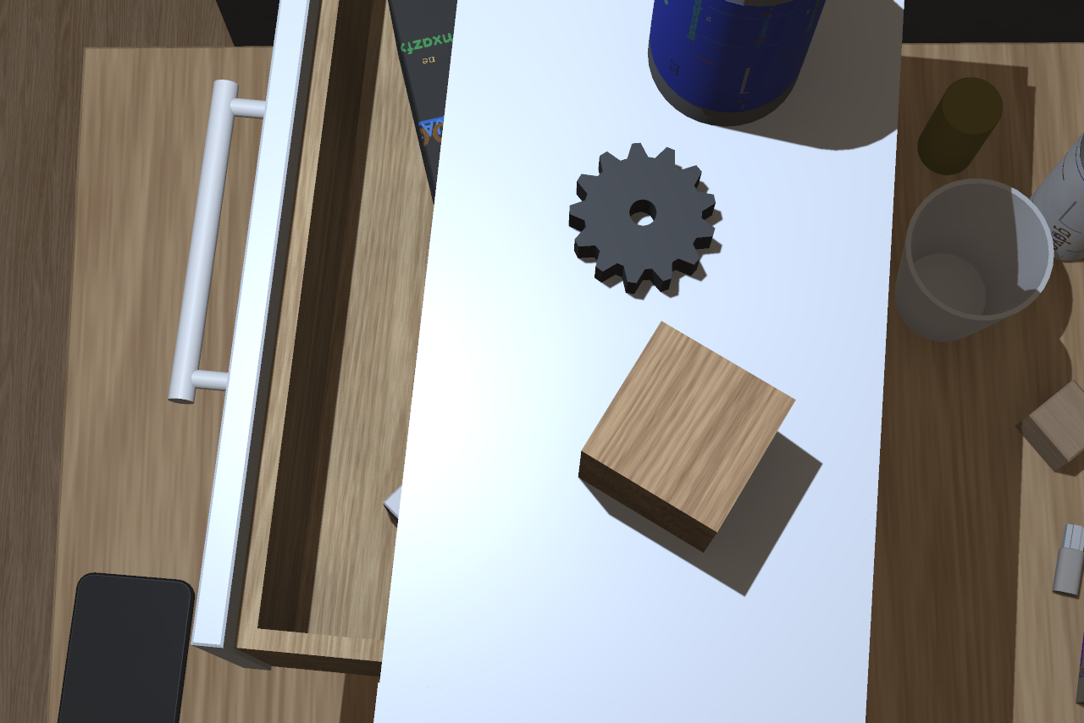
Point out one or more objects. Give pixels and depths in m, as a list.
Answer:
- cylinder (959, 125): 1.109 m
- gear (651, 197): 0.684 m

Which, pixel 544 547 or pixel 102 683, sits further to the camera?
pixel 102 683

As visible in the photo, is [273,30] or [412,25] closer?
[412,25]

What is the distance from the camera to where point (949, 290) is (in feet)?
3.805

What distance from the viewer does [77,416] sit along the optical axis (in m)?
1.145

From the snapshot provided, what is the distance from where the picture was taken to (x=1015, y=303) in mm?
1082

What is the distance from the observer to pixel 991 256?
1138 millimetres

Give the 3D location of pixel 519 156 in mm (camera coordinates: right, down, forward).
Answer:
(-9, -78, 704)

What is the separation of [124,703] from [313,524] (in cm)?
34.3

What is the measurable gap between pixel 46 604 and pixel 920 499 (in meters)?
1.126

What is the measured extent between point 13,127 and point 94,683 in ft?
3.684

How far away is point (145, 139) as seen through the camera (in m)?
1.187

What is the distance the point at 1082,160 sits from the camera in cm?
104.6

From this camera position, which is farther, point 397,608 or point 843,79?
point 843,79

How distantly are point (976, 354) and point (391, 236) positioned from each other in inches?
18.21

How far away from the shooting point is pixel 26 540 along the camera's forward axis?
196.4cm

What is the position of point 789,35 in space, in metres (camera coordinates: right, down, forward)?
(0.085, -0.112, 0.631)

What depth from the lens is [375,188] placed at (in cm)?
85.2
